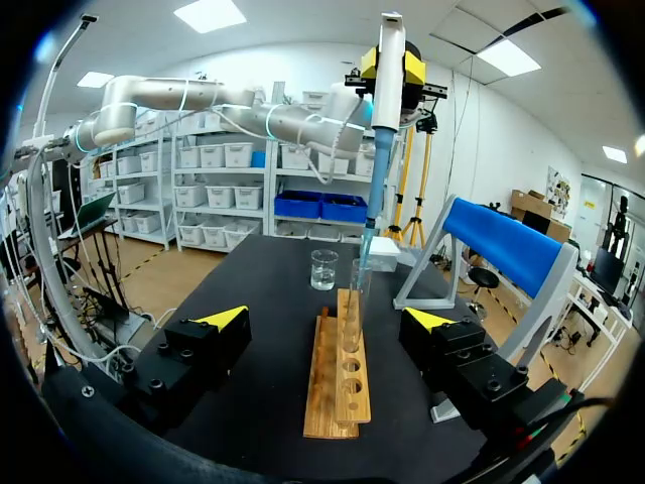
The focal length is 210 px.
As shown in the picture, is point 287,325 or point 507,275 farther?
point 287,325

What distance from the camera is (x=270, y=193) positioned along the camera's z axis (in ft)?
6.207

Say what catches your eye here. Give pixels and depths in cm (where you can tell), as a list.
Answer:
- pipette (377, 176)
- rack (337, 396): 17.2 cm
- tube (358, 292): 21.1 cm

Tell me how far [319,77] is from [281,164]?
119.2cm

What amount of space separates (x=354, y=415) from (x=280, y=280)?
41.1 centimetres

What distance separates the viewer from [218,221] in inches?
86.92

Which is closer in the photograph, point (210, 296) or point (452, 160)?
point (210, 296)

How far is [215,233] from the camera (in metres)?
1.988

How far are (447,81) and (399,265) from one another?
2.746m

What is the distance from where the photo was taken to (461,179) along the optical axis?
7.504 ft

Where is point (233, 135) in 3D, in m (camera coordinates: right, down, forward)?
(-1.087, -1.168, 2.105)

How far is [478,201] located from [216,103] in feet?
10.039

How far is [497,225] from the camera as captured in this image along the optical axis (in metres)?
0.231

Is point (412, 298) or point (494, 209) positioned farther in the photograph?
point (494, 209)

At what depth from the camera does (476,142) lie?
2.108 m

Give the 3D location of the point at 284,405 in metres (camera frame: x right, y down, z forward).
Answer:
(-0.058, 0.232, 0.218)

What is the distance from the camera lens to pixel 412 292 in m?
0.512

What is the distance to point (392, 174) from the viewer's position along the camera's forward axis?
2145mm
